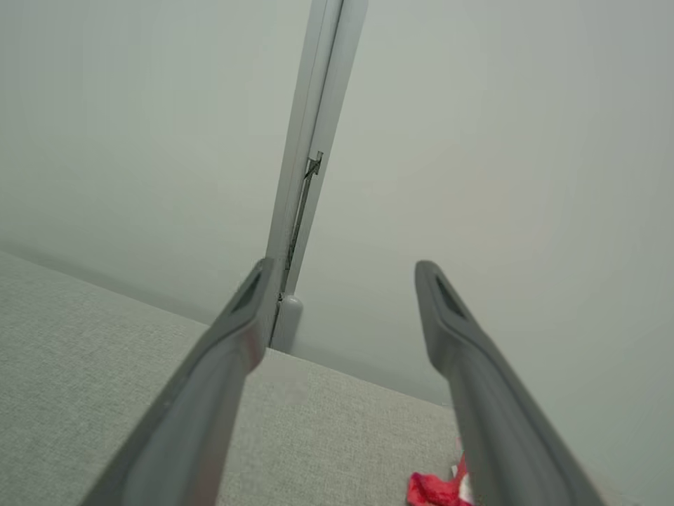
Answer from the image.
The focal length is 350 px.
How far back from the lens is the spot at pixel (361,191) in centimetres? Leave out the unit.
50.6

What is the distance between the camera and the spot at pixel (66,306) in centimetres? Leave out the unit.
31.6

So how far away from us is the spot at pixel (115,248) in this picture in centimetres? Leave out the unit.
63.8

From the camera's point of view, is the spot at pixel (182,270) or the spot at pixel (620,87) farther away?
spot at pixel (182,270)

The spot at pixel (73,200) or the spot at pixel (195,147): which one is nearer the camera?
spot at pixel (195,147)

